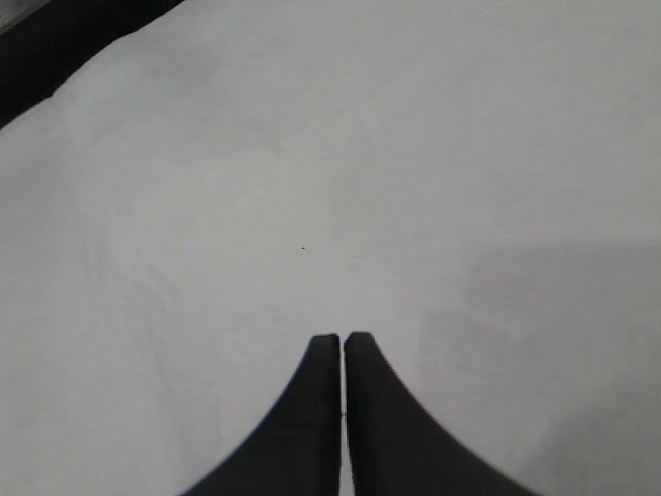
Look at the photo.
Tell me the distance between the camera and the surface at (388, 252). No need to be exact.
About 23 centimetres.
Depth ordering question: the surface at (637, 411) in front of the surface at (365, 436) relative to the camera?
No.
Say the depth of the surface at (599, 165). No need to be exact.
About 23 centimetres.
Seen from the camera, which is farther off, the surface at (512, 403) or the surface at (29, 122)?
The surface at (29, 122).
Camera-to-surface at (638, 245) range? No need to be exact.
About 20 centimetres.
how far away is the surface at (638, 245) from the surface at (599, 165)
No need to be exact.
About 4 centimetres.
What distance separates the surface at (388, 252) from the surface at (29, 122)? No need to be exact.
About 35 centimetres.
